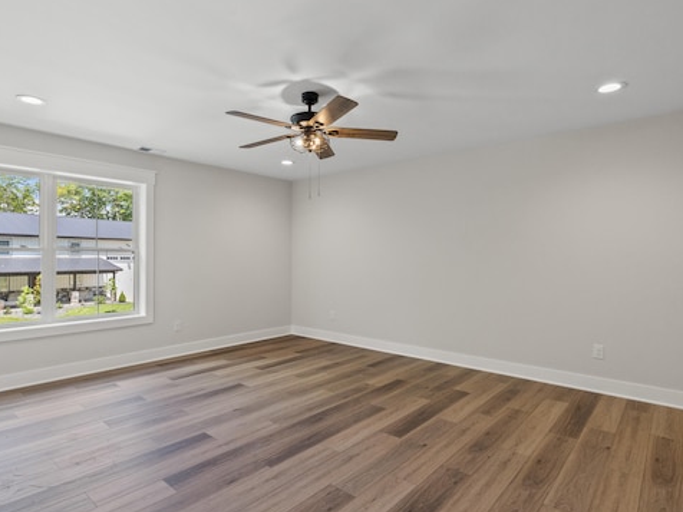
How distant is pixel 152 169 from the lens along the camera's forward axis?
189 inches

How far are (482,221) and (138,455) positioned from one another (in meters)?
3.96

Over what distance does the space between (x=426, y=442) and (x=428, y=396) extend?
0.95 meters

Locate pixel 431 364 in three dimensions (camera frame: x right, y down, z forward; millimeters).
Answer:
(1047, 1292, 4770)

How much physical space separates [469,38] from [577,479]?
2.60m

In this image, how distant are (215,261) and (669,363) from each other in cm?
501

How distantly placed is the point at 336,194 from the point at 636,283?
371 cm

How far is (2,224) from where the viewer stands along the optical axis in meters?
3.79

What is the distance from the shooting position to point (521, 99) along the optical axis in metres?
3.26

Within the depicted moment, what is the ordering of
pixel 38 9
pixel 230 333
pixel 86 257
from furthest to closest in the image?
pixel 230 333
pixel 86 257
pixel 38 9

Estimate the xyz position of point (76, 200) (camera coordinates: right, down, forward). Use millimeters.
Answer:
(-2913, -611, 4319)

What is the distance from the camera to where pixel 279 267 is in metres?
6.35

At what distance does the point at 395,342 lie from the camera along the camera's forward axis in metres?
5.33

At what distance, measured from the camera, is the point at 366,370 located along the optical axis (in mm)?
4490

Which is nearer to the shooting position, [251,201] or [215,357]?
[215,357]

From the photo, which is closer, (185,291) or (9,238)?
(9,238)

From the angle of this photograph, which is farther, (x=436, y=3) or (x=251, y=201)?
(x=251, y=201)

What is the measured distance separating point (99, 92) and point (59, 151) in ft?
4.91

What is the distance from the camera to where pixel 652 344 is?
12.0 feet

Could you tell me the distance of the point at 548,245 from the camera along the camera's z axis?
4.20 m

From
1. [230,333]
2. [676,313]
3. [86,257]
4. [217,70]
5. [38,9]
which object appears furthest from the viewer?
[230,333]

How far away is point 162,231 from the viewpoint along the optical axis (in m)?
4.88

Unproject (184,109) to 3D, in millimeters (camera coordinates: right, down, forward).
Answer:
(-1339, -1237, 3383)
